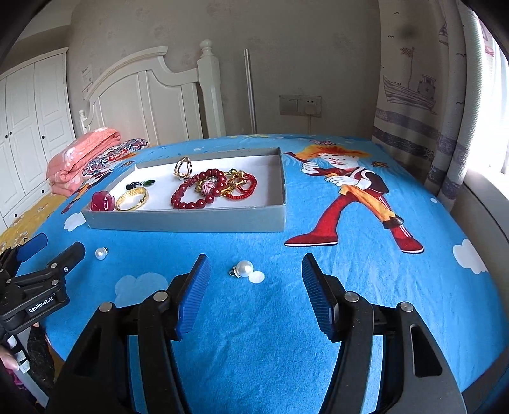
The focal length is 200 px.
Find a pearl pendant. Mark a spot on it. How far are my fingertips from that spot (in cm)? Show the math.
Where the fingertips would meet: pixel (257, 264), depth ≈ 12.9 cm
Pearl pendant: pixel (244, 267), depth ≈ 15.1 cm
Ahead = object depth − fingertip depth = 15.1 − 12.9 = 2.2 cm
Right of the fingertips ≈ -1.0 cm
Down from the fingertips ≈ 0.9 cm
Straight-line distance = √(ahead² + right² + down²) = √(2.2² + (-1.0)² + 0.9²) = 2.6 cm
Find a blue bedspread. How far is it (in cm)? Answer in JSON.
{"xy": [255, 353], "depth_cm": 10.2}
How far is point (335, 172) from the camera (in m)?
0.30
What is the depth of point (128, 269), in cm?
16.5
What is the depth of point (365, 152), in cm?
38.9
